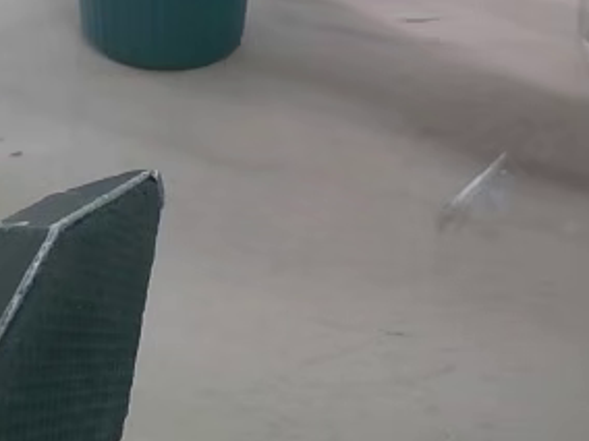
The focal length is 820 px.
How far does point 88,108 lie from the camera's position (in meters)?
0.333

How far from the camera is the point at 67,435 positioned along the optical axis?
0.251 ft

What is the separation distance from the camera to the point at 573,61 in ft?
1.351

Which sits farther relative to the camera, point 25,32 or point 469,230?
point 25,32

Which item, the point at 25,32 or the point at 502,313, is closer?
the point at 502,313

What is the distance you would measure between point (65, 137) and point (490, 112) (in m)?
0.183

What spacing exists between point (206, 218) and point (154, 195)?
190mm

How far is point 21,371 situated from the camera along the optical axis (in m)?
0.069

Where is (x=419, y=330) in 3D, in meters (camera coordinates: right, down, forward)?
(0.041, 0.035, 0.266)

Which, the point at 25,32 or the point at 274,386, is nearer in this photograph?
the point at 274,386

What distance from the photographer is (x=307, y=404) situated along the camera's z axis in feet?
0.790

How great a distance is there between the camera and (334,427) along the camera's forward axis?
0.236m

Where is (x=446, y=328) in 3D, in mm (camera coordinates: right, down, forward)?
(50, 35, 268)

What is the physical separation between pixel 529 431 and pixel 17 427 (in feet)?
0.663

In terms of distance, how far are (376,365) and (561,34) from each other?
0.263m

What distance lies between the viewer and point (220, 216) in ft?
0.967

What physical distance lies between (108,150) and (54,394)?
249 mm

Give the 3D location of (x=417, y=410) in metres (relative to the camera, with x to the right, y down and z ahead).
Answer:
(0.037, 0.056, 0.243)

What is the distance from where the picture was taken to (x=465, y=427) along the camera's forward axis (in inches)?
9.48

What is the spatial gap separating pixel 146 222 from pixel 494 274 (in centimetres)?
21.2

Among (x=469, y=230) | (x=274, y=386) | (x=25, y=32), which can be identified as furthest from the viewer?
(x=25, y=32)

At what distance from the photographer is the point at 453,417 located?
24.3cm

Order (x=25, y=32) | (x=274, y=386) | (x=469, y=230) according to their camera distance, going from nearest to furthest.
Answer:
(x=274, y=386) < (x=469, y=230) < (x=25, y=32)
